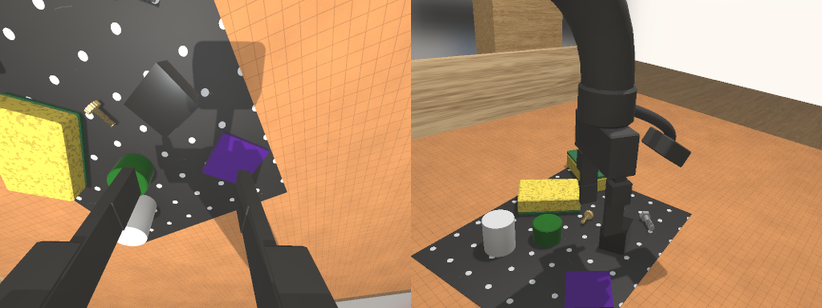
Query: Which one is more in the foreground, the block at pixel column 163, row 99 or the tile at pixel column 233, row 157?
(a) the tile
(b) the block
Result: b
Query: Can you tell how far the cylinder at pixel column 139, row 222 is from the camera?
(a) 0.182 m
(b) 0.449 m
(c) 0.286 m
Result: a
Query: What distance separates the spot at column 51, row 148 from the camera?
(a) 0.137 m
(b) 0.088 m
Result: a
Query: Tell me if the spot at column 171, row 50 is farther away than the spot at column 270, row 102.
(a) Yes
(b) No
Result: b
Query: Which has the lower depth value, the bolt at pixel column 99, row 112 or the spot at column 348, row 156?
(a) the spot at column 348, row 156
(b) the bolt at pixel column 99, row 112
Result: b
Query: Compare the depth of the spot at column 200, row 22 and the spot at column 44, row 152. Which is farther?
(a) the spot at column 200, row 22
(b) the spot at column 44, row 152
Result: b
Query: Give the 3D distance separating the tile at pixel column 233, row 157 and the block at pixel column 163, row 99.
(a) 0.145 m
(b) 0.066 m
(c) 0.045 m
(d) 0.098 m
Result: d
